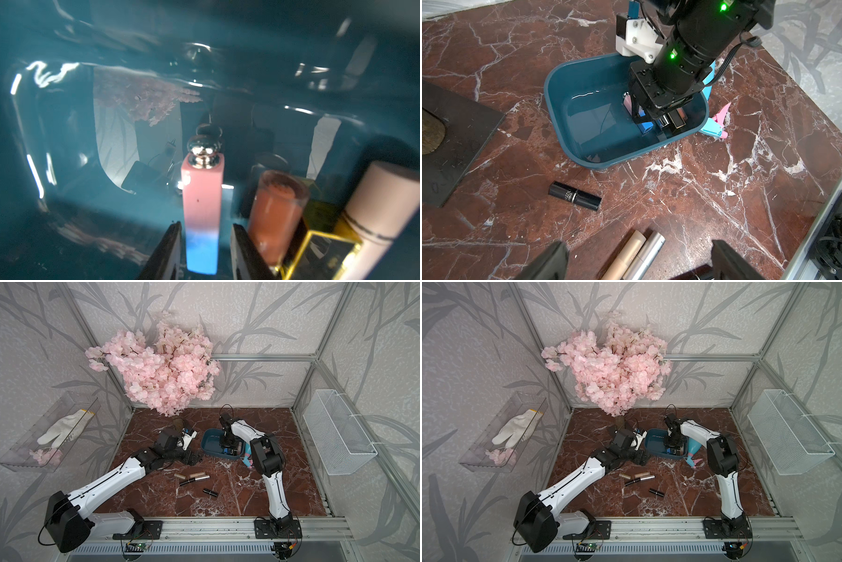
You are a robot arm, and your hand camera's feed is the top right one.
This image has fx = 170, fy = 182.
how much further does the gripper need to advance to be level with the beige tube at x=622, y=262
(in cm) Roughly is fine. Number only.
8
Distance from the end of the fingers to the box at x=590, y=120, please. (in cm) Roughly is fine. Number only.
25
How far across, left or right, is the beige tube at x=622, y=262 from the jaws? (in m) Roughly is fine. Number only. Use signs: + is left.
0.02
